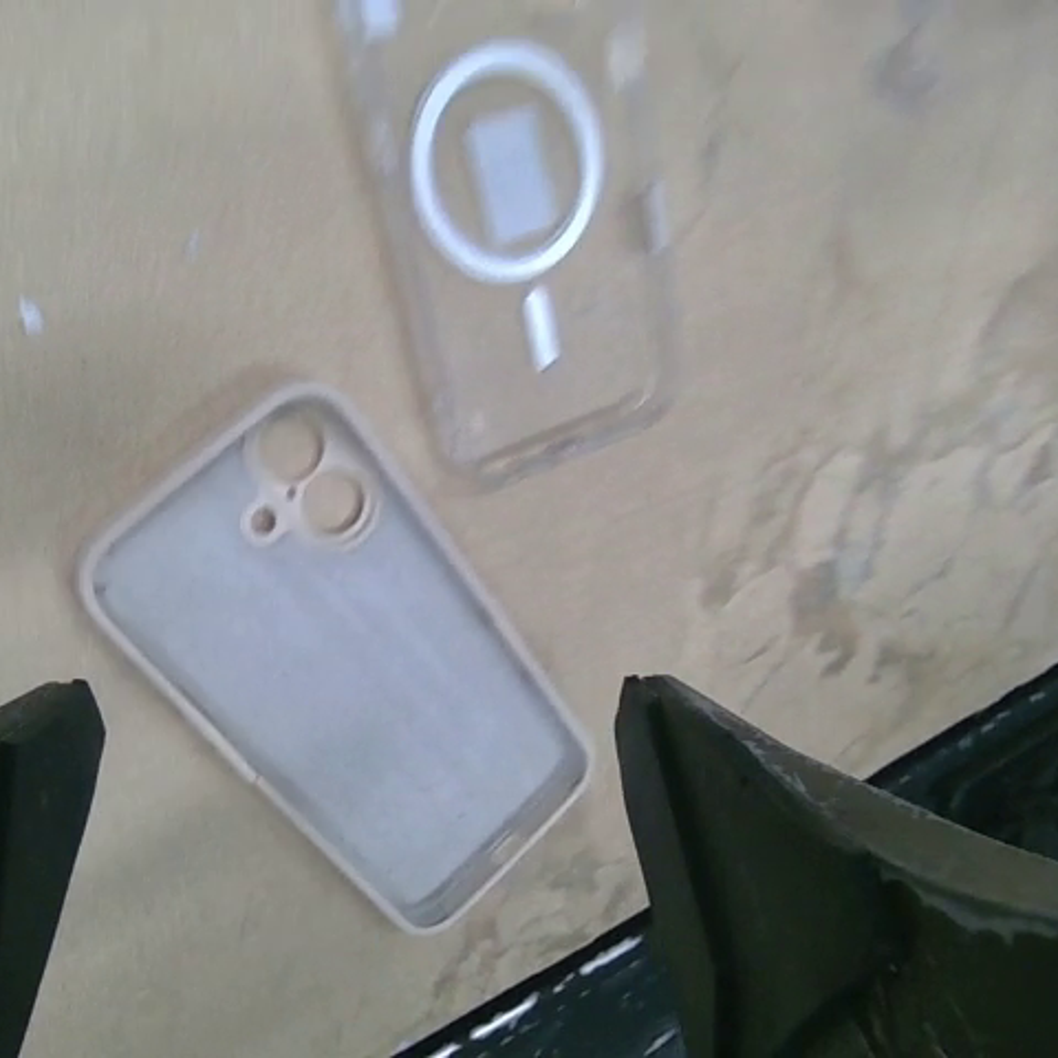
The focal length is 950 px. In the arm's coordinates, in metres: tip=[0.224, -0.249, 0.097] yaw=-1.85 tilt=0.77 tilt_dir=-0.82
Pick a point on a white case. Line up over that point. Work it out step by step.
White case: at (329, 649)
Going straight down, the gripper lands at: (211, 578)
Offset right in the image: about 0.031 m
Offset up in the image: about -0.022 m
Image right, in the arm's axes = (cos(yaw), sin(yaw)) = (cos(-1.85), sin(-1.85)) = (-0.276, -0.961)
Image up, in the arm's axes = (-sin(yaw), cos(yaw)) = (0.961, -0.276)
Move = offset right * image right + offset up * image up = 0.031 * (-0.276, -0.961) + (-0.022) * (0.961, -0.276) = (-0.030, -0.024) m
New position = tip + move = (0.224, -0.249) + (-0.030, -0.024) = (0.194, -0.273) m
Length of the move = sqrt((-0.030)^2 + (-0.024)^2) = 0.038 m
Lined up to begin with (within 0.02 m)? 0.038 >= 0.02, so no
